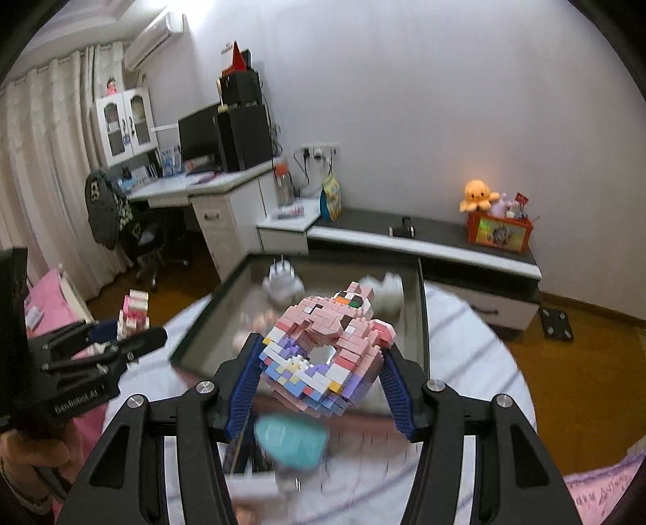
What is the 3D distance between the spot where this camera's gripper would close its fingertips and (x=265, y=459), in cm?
16.3

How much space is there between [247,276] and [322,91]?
4.005 ft

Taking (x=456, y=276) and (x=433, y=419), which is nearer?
(x=433, y=419)

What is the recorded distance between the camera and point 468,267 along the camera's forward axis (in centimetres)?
97.5

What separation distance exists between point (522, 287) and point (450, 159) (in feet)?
2.367

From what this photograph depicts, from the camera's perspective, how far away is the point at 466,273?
0.986 meters

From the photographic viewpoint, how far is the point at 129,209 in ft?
4.876

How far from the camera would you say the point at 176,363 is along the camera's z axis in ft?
0.774

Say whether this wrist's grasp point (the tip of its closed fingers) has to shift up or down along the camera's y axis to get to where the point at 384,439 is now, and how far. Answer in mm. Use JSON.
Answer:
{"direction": "down", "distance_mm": 124}

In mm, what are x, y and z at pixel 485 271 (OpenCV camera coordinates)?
(766, -23, 951)

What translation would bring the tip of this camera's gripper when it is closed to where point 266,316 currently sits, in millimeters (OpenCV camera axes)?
(-68, 14, 184)

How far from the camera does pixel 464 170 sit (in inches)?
40.33

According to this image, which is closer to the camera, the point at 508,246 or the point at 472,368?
the point at 472,368

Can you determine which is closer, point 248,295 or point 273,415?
point 273,415

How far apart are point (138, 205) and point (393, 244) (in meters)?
1.907

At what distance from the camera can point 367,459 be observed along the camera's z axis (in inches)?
7.41

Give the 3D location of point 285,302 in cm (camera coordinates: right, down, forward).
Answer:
(-4.8, 3.8, 37.0)

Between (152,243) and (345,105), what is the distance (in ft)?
5.267

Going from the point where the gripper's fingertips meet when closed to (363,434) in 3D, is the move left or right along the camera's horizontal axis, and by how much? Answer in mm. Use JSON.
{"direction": "right", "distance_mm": 45}

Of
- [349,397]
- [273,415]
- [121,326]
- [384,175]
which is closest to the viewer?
[349,397]

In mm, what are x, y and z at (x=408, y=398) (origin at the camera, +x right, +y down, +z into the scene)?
(30, 40, 72)

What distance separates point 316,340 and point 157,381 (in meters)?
0.298

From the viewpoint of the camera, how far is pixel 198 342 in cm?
29.4

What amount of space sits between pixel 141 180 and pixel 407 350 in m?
2.561

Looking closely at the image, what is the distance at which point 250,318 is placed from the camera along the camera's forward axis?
0.359 m

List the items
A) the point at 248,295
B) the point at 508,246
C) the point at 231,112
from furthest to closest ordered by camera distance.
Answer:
the point at 231,112 → the point at 508,246 → the point at 248,295

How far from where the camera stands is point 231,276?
369mm
